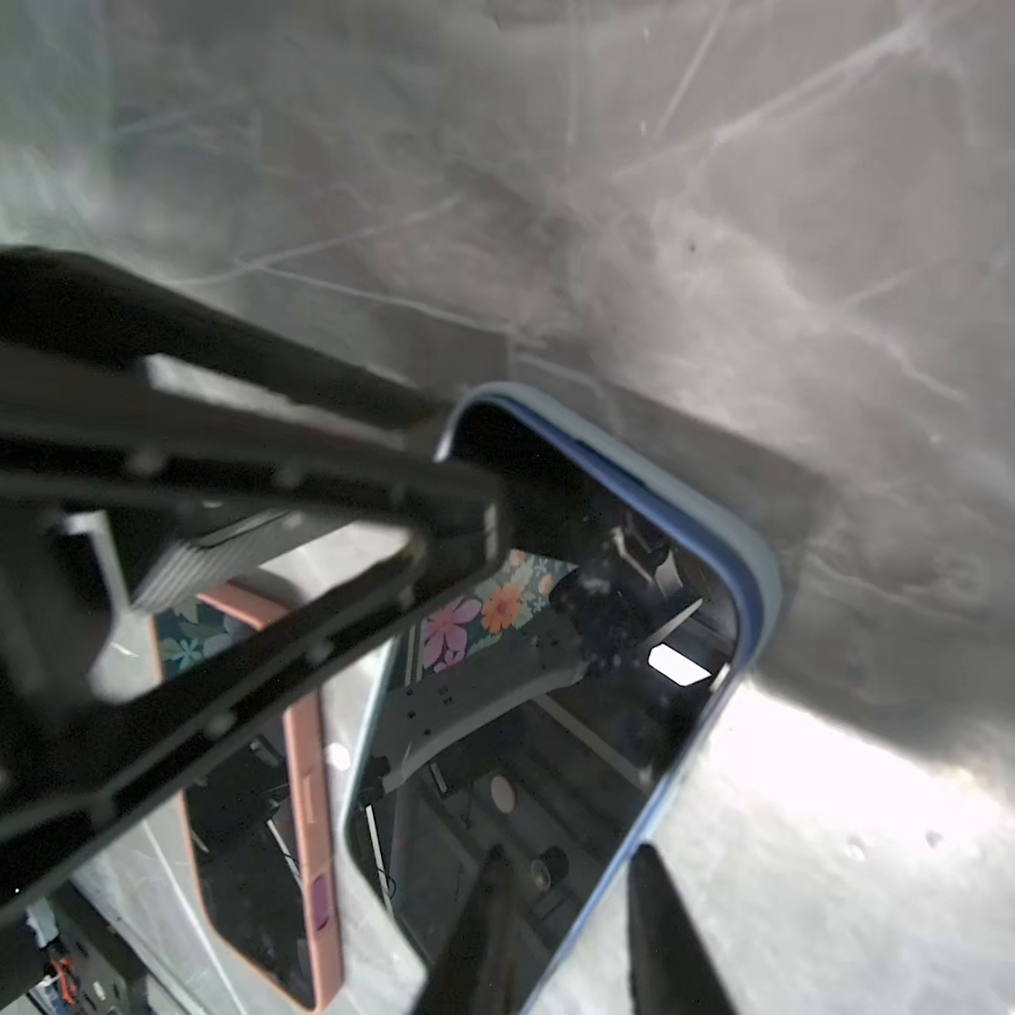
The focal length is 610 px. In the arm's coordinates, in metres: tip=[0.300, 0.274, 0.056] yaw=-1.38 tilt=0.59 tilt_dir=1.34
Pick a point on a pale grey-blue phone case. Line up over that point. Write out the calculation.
Pale grey-blue phone case: at (762, 576)
Where the gripper would land: (629, 781)
Offset right in the picture ≈ 0.020 m
Offset up in the picture ≈ 0.039 m
Picture right, in the arm's axes = (cos(yaw), sin(yaw)) = (cos(-1.38), sin(-1.38)) = (0.190, -0.982)
Picture up, in the arm's axes = (-sin(yaw), cos(yaw)) = (0.982, 0.190)
Move = offset right × picture right + offset up × picture up = 0.020 × (0.190, -0.982) + 0.039 × (0.982, 0.190) = (0.042, -0.012) m
Target = tip + move = (0.300, 0.274) + (0.042, -0.012) = (0.342, 0.262) m
Length of the move = √(0.042² + (-0.012)²) = 0.044 m
Lined up before the move (within 0.02 m)? 0.044 ≥ 0.02, so no
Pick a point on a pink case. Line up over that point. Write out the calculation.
Pink case: at (303, 756)
Where the gripper would land: (629, 781)
Offset right in the picture ≈ -0.114 m
Offset up in the picture ≈ -0.038 m (measured parallel to the ground, though from here the point appears above the landing spot)
Picture right, in the arm's axes = (cos(yaw), sin(yaw)) = (cos(-1.38), sin(-1.38)) = (0.190, -0.982)
Picture up, in the arm's axes = (-sin(yaw), cos(yaw)) = (0.982, 0.190)
Move = offset right × picture right + offset up × picture up = -0.114 × (0.190, -0.982) + (-0.038) × (0.982, 0.190) = (-0.059, 0.105) m
Target = tip + move = (0.300, 0.274) + (-0.059, 0.105) = (0.241, 0.379) m
Length of the move = √((-0.059)² + 0.105²) = 0.120 m
Lined up before the move (within 0.02 m)? 0.120 ≥ 0.02, so no
